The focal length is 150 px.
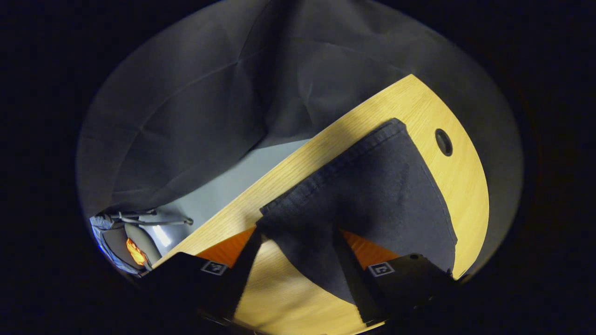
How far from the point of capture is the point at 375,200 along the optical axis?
0.472 ft

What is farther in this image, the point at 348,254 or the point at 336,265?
the point at 336,265

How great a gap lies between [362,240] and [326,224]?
43 millimetres

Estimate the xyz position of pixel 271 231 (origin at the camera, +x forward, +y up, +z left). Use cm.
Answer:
(14.6, -7.3, 2.9)

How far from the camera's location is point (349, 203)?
145 mm

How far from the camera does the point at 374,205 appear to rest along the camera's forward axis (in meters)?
0.14

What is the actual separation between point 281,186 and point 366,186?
0.296 ft

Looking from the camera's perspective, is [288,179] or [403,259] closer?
[403,259]

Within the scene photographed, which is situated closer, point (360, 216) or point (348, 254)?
point (348, 254)

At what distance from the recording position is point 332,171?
14.7cm

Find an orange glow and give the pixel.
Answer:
(135,251)

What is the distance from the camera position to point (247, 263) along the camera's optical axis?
9.6 centimetres

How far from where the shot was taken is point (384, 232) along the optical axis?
0.14m

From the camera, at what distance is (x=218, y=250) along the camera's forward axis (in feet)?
0.29

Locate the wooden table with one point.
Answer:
(465,185)

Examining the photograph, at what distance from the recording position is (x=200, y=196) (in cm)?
84.1

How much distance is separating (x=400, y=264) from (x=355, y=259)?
34 millimetres

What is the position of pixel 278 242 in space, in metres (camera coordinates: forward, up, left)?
(0.145, -0.088, 0.021)

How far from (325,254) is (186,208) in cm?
111.6
